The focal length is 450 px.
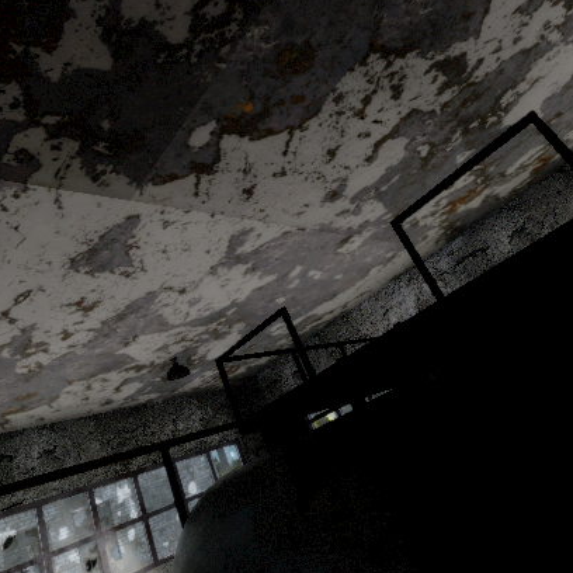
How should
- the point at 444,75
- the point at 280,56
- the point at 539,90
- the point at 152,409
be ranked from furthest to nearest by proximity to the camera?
the point at 152,409
the point at 539,90
the point at 444,75
the point at 280,56

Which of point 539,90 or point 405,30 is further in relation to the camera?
point 539,90

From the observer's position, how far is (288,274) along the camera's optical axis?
952 centimetres

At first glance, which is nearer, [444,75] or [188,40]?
[188,40]

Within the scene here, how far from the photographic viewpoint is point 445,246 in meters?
12.0

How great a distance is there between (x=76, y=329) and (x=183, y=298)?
1.95m

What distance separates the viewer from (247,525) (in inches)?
206

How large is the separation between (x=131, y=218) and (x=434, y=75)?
4284mm

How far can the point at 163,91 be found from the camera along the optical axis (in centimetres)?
425

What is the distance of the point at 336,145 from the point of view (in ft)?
20.3

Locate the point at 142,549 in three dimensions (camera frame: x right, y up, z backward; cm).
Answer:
(-1090, -1977, -3391)

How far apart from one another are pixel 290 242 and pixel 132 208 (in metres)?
3.31

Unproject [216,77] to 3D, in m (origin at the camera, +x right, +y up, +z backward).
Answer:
(-0.69, 2.08, -4.37)

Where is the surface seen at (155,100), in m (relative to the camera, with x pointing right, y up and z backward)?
(-1.29, 1.83, -4.29)

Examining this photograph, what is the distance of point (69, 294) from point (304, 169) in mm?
4003

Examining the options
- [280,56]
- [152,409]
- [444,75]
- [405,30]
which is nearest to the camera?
[280,56]

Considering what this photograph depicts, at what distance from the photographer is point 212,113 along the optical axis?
187 inches

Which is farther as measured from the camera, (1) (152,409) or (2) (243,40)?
(1) (152,409)

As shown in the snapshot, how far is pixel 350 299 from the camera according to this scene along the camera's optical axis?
13.0 metres

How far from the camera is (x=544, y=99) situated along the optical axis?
7.39 meters

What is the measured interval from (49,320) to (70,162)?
362 cm

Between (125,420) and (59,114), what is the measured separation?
11.3 m

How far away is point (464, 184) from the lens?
909 cm
